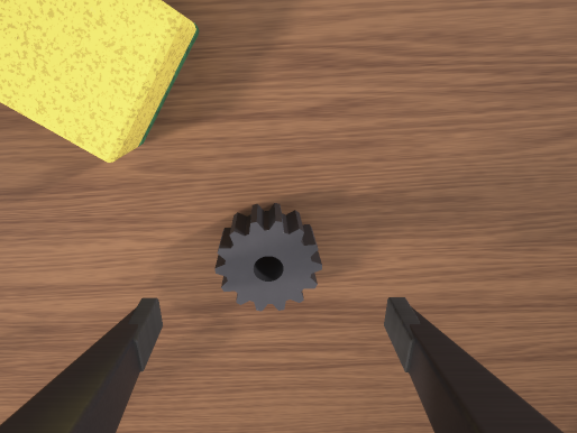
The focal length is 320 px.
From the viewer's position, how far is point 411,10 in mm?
132

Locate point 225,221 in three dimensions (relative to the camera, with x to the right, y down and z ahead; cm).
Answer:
(-3.3, 0.3, 16.5)

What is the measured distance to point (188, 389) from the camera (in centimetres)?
21.4

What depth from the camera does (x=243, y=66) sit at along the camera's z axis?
13.5 centimetres

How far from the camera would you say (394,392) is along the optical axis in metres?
0.23

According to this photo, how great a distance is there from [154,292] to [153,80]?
120mm

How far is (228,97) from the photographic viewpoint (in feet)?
0.46

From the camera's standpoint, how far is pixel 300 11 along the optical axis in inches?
5.06

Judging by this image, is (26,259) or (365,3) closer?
(365,3)

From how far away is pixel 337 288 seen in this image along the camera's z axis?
0.19 meters

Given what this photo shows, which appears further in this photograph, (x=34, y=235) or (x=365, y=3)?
(x=34, y=235)

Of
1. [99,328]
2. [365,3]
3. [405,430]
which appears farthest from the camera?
[405,430]

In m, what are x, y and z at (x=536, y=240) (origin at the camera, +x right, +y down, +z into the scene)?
(0.129, 0.012, 0.182)

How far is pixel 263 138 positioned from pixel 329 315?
0.11m

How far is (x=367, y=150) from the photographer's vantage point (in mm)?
155

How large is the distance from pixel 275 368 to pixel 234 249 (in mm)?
104

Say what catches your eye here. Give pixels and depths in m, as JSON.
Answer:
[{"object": "sponge", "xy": [46, 33], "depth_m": 0.096}, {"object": "gear", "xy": [268, 270], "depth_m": 0.164}]

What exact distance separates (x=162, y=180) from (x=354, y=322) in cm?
13.6
